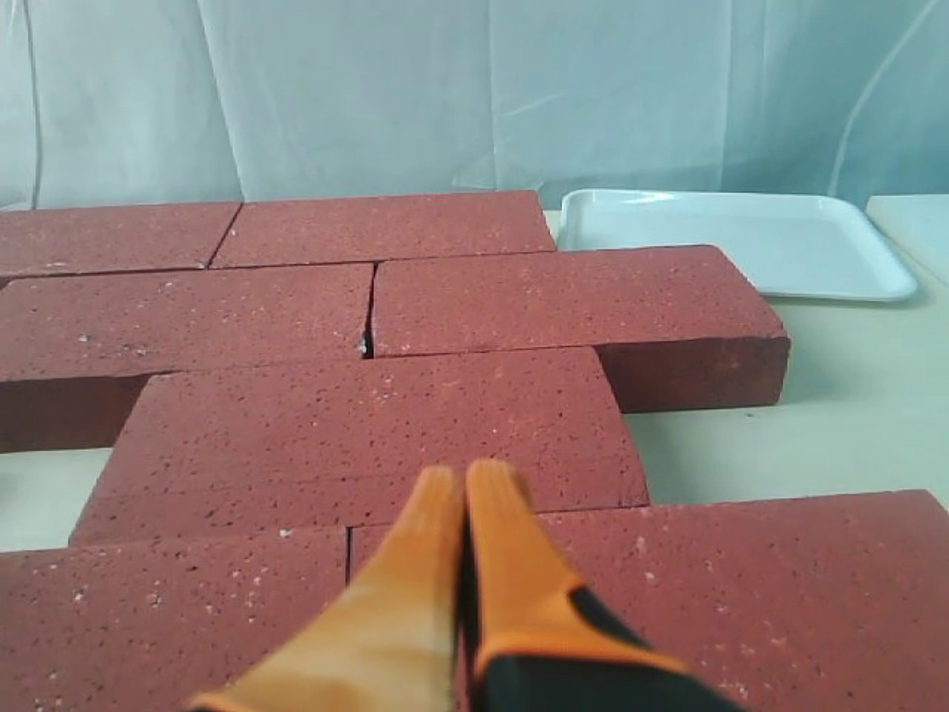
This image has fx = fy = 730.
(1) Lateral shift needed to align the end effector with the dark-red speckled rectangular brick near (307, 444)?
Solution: 7.3 centimeters to the left
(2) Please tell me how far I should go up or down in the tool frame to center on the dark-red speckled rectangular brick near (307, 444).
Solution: 9.7 centimeters down
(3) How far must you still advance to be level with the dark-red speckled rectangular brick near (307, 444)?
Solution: 19.6 centimeters
